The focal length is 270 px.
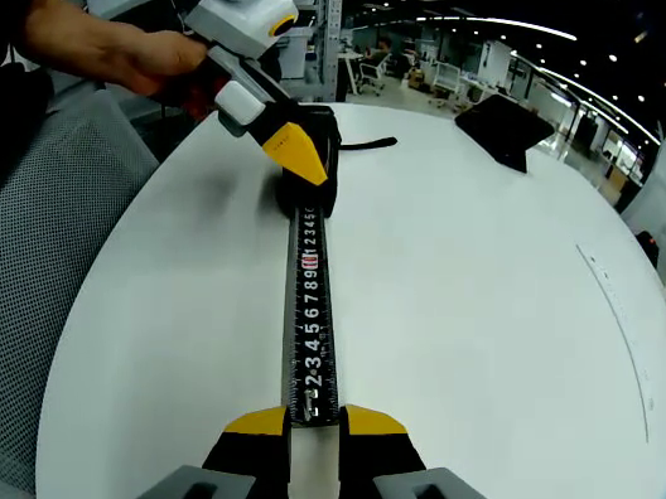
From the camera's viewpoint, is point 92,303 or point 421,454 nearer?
point 421,454

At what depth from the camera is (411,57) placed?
12.085 feet

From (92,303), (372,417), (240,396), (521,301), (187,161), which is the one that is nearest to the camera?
(372,417)

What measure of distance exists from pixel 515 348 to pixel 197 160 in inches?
15.29

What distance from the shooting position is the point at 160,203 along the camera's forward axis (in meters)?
0.231

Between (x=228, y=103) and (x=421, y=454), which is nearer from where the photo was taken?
(x=421, y=454)

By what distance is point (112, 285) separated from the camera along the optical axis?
0.511 ft

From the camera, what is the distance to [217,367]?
0.129m

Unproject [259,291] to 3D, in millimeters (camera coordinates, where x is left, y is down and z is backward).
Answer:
(48, 27, -169)

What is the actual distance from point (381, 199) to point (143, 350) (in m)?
0.237

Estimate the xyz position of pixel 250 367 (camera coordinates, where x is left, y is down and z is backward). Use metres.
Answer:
(0.045, 0.064, -0.132)

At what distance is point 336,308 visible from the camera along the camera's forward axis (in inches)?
6.52

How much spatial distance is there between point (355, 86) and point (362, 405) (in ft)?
11.691

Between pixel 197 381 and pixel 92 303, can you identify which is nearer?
pixel 197 381

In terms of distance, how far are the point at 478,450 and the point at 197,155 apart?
416 mm

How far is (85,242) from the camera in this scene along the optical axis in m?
0.187

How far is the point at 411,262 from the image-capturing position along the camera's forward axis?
0.201 meters

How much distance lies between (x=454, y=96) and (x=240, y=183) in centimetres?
425.3

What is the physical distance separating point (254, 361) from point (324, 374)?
4.4cm

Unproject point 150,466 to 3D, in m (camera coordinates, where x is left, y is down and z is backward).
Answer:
(0.094, 0.111, -0.079)

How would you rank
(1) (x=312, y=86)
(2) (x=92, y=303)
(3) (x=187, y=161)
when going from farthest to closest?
(1) (x=312, y=86), (3) (x=187, y=161), (2) (x=92, y=303)

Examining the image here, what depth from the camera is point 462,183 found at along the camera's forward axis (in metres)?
0.314

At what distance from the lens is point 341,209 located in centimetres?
23.8
